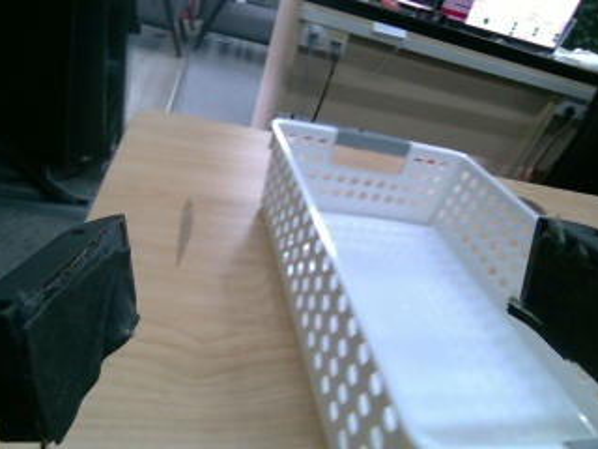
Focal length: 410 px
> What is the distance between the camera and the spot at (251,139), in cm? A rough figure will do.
51
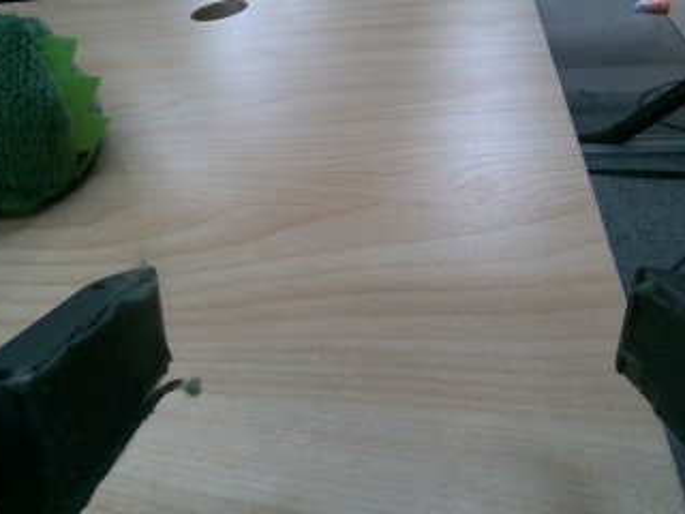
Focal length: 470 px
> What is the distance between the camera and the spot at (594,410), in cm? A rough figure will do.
12
